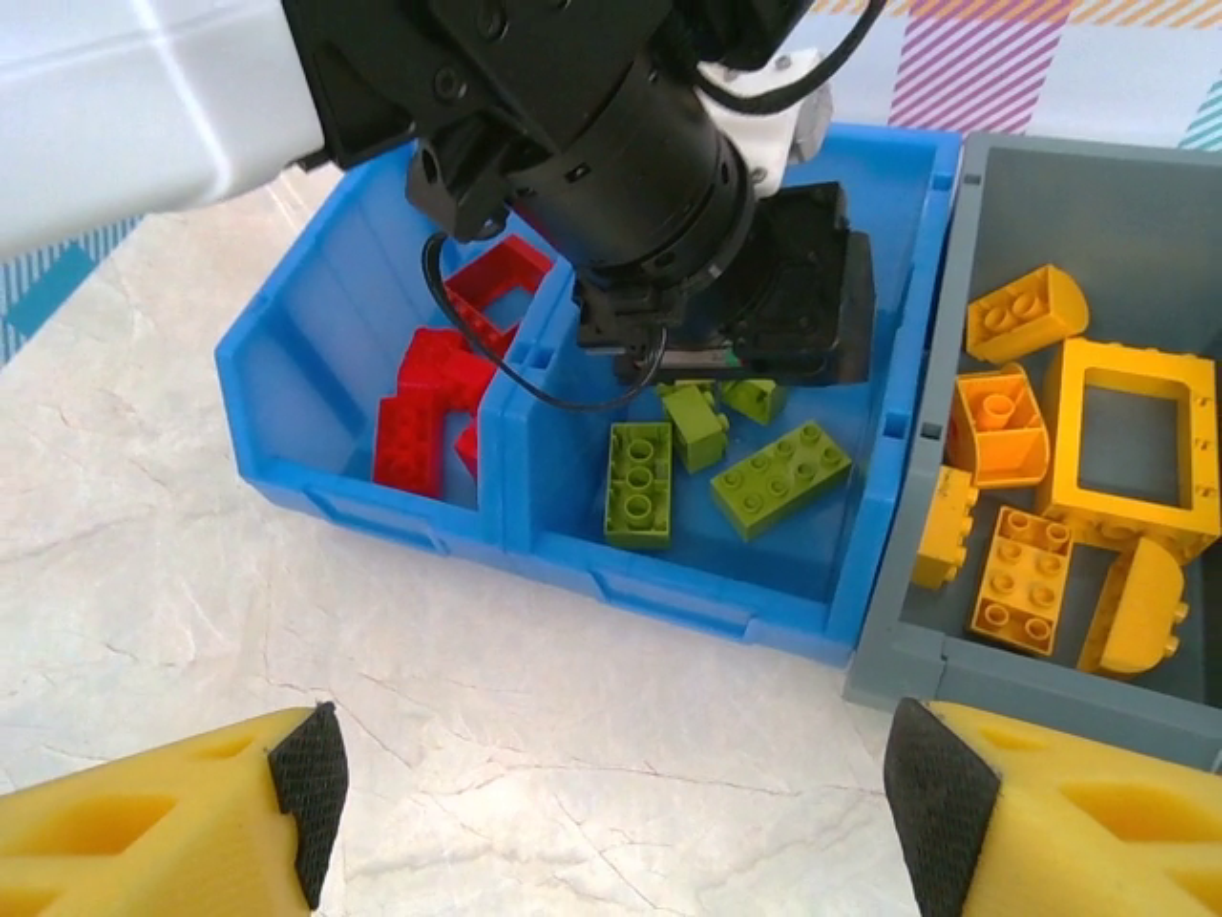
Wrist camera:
Operator: Hey, how wide's the green brick at (783, 478)? Tell me briefly.
Robot: The real width of the green brick at (783, 478) is roughly 34 mm.
Operator: How long is the green brick at (783, 478) physically? Tell me briefly.
Robot: Lengthwise, the green brick at (783, 478) comes in at around 64 mm.
Operator: What's the z-distance of the red lego at (409, 447) from the camera? Tell me briefly.
Robot: The red lego at (409, 447) sits 411 mm from the camera.
Operator: Could you estimate how far the green brick at (783, 478) is from the camera? Tell me briefly.
Robot: The green brick at (783, 478) lies at roughly 367 mm from the camera.
